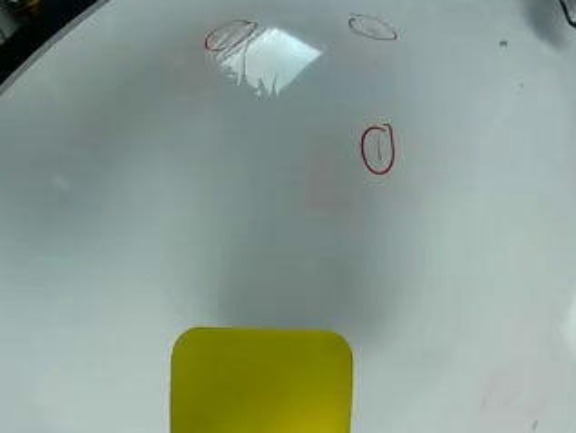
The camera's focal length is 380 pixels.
est. distance the spot at pixel (x=538, y=139) to the spot at pixel (x=535, y=377) (mm): 195
line length the spot at pixel (x=286, y=182) to the spot at pixel (x=351, y=80) (mm): 104
the spot at pixel (x=535, y=377) depth (from camera) (mm): 209
camera-to-spot at pixel (x=351, y=80) distance (mm): 281
camera depth of the spot at pixel (x=455, y=328) (mm): 218
lens-to-spot at pixel (x=324, y=35) distance (mm): 298
